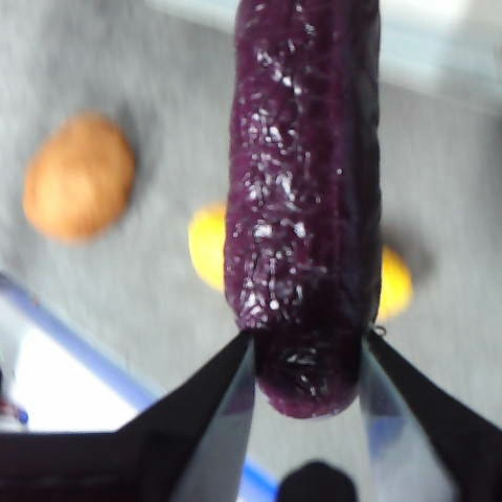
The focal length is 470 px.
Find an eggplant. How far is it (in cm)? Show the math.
Position in the image: (303, 237)
Edges: (227, 209), (380, 209)
Size in the image = 380 − 227 = 153 px
Real size ≈ 3.9 cm
Depth = focal length × real size / size in the image = 470 × 3.9 / 153 = 12.0 cm
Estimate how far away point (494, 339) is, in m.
0.232
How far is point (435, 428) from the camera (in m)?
0.082
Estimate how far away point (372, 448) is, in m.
0.115
